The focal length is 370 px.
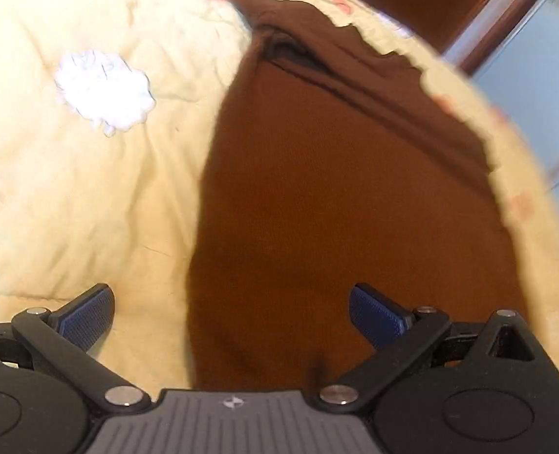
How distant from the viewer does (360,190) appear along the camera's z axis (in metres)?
0.267

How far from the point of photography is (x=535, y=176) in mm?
724

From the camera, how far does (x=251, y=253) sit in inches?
7.22

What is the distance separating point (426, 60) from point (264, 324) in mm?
723

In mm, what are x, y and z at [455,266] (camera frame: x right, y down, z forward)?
(151, 35, 287)

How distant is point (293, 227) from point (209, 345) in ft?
0.288

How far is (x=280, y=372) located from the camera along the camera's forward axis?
15.7cm

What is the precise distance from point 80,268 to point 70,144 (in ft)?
0.220

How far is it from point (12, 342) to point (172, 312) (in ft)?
0.254

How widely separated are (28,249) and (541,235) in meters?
0.682

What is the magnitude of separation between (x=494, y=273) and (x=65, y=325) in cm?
36.5

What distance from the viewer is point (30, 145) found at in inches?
5.68

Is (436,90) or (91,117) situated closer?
(91,117)

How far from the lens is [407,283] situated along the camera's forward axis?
0.240m

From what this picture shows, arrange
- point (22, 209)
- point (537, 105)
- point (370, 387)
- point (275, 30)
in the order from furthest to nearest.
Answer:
point (537, 105)
point (275, 30)
point (22, 209)
point (370, 387)

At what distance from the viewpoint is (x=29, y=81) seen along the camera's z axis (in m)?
0.159

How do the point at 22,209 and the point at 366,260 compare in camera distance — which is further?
the point at 366,260

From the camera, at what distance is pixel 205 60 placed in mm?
256

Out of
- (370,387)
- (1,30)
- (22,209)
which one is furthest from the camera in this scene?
(1,30)

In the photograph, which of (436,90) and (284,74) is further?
(436,90)

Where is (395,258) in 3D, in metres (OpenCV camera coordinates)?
(0.081, 0.023, 0.246)

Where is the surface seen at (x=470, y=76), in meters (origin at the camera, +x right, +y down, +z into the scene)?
(0.961, -0.708, 1.520)

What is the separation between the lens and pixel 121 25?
0.747 feet
